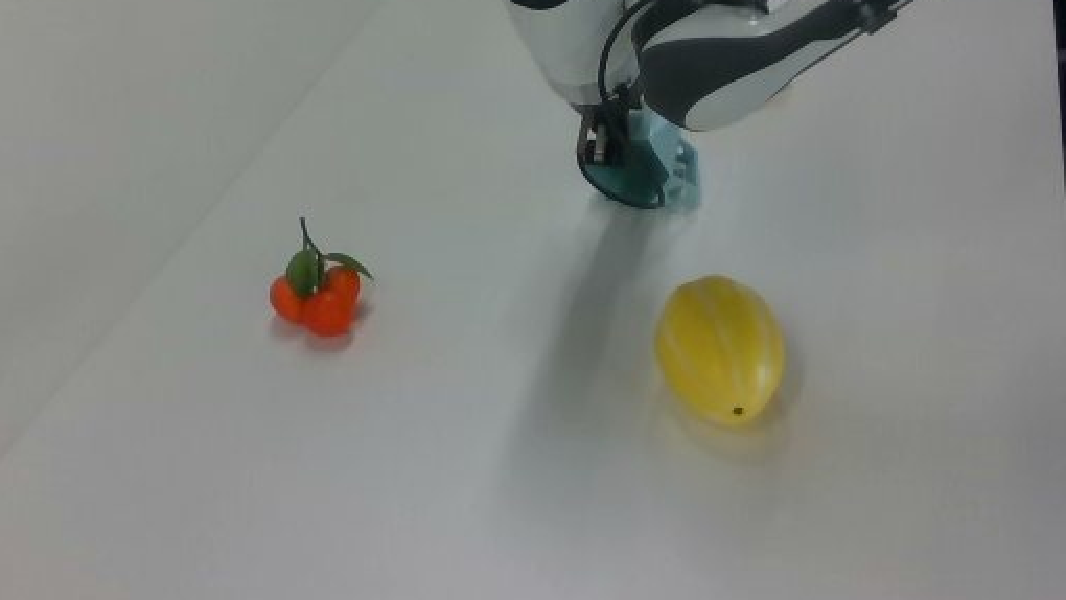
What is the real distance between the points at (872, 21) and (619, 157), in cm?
32.3
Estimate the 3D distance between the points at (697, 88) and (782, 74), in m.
0.061
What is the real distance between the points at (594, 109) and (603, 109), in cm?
0.7
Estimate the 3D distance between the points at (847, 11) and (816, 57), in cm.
4.6
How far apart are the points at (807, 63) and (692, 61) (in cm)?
8.3
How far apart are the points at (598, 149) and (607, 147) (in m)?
0.014
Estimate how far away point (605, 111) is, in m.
1.093
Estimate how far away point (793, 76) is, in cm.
90.3
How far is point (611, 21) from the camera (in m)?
0.949
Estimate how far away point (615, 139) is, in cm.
118.7
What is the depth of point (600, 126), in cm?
113.1
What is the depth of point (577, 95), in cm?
104.1
